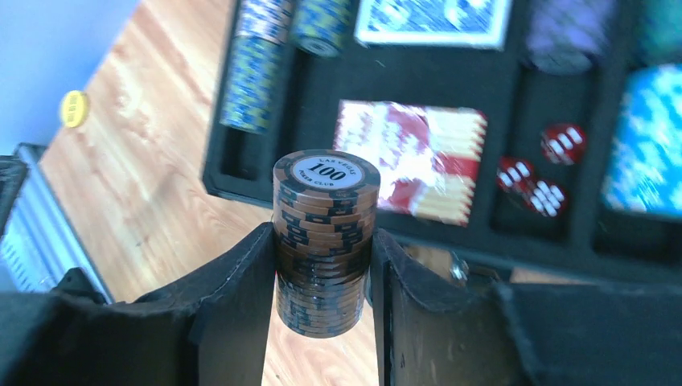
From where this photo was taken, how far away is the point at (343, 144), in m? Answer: 0.230
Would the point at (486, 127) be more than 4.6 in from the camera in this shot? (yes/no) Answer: Yes
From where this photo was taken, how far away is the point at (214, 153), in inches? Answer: 11.3
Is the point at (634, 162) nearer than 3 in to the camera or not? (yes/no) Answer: No
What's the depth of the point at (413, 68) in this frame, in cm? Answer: 22.4
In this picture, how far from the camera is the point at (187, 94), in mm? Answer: 370
